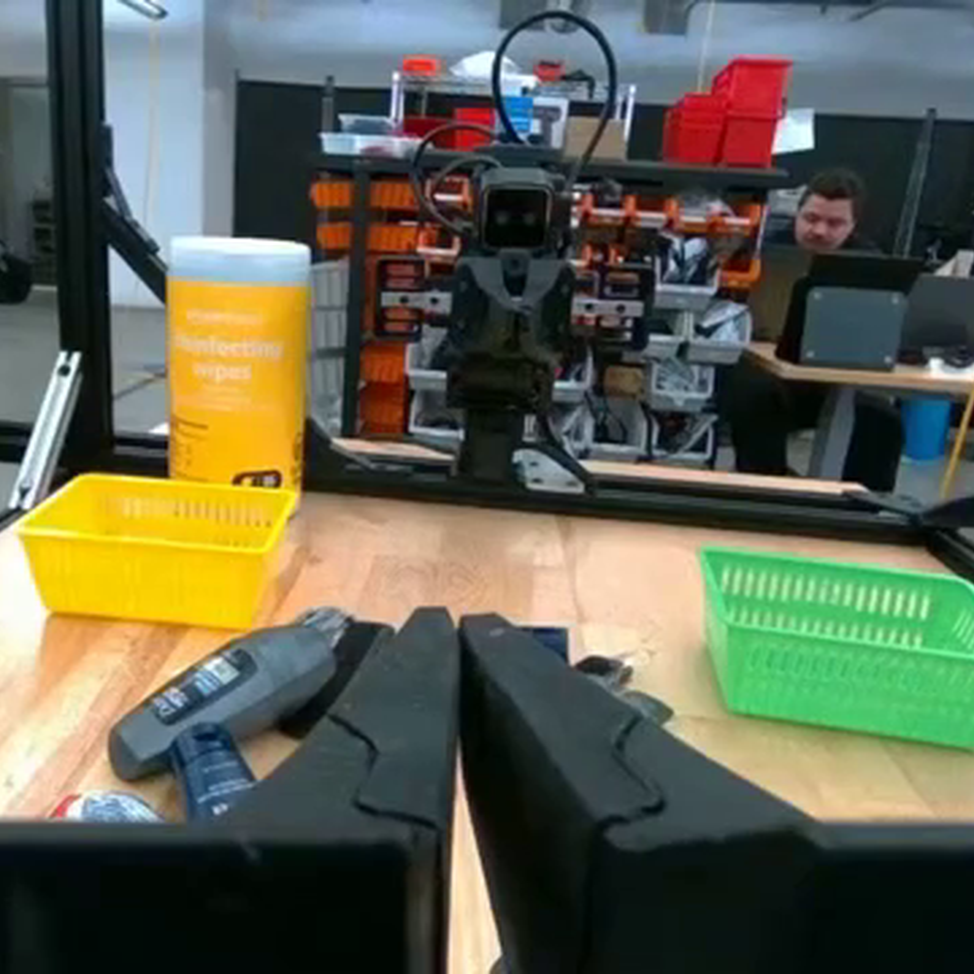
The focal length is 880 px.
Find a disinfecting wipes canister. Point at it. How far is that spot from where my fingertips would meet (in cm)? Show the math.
Where the fingertips would meet: at (451, 642), depth ~ 10.9 cm
Disinfecting wipes canister: at (236, 366), depth ~ 63.9 cm
Ahead = object depth - fingertip depth = 63.9 - 10.9 = 53.0 cm
Right of the fingertips ~ -10.5 cm
Down from the fingertips ~ -11.0 cm
Total distance = sqrt(ahead**2 + right**2 + down**2) = sqrt(53.0**2 + (-10.5)**2 + (-11.0)**2) = 55.1 cm
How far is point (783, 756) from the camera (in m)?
0.42
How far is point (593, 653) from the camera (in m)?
0.51
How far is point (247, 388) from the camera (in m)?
0.65
